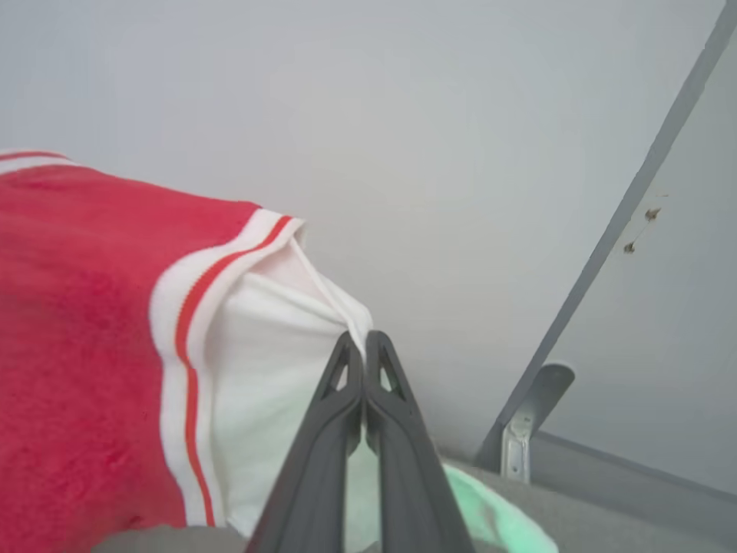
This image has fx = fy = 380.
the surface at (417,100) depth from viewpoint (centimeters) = 30.1
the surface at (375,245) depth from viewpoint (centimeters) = 38.9
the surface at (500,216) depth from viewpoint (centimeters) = 34.6
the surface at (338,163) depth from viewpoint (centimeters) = 34.4
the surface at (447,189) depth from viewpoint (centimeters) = 34.0
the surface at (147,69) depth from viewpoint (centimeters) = 32.2
